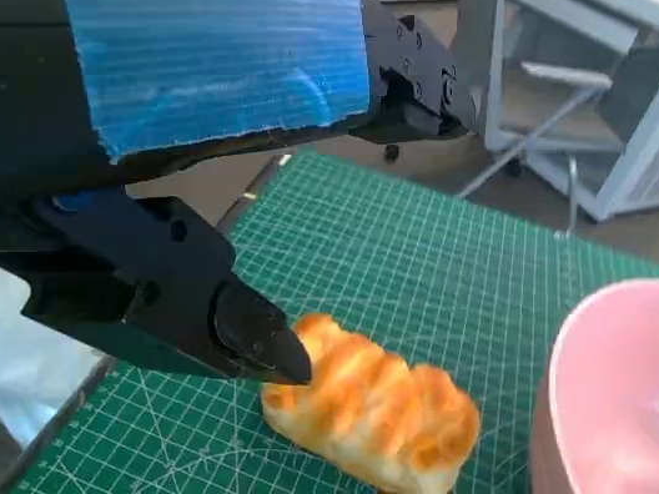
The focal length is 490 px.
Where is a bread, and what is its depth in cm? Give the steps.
Position in the image: (395, 424)
Opposite edges: (342, 469), (398, 356)
Size in pixels = √((398 - 342)² + (469 - 356)²) = 126 px
Actual size ≈ 5.9 cm
Depth = focal length × actual size / size in pixels = 490 × 5.9 / 126 = 22.9 cm
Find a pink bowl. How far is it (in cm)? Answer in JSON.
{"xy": [658, 391], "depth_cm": 28.3}
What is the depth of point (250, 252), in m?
0.346
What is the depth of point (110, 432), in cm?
23.6
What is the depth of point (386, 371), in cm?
24.5
